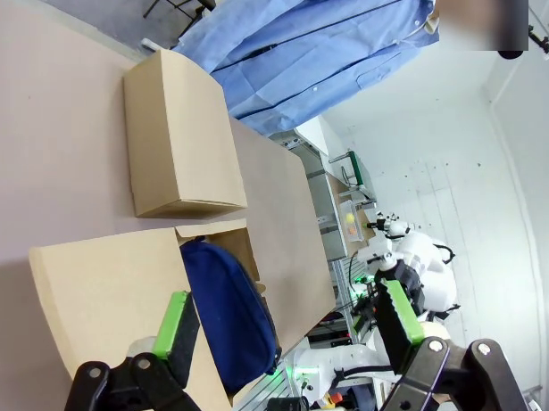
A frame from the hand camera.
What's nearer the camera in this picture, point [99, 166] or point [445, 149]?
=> Comparing point [99, 166] with point [445, 149], the nearer to the camera is point [99, 166].
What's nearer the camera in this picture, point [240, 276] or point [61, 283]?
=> Comparing point [240, 276] with point [61, 283], the nearer to the camera is point [61, 283].
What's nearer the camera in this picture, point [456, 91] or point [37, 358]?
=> Comparing point [456, 91] with point [37, 358], the nearer to the camera is point [37, 358].
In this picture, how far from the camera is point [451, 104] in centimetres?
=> Along the camera's viewing axis, point [451, 104] is 321.4 centimeters out.
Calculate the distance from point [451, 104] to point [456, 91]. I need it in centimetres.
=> Taking depth into account, point [451, 104] and point [456, 91] are 19.8 centimeters apart.
